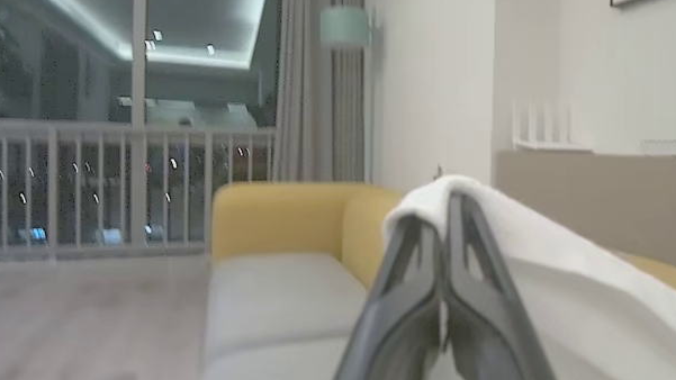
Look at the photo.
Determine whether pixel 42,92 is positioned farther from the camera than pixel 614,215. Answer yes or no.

yes

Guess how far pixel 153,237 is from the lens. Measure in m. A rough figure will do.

4.0

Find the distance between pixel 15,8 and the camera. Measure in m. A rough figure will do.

3.9

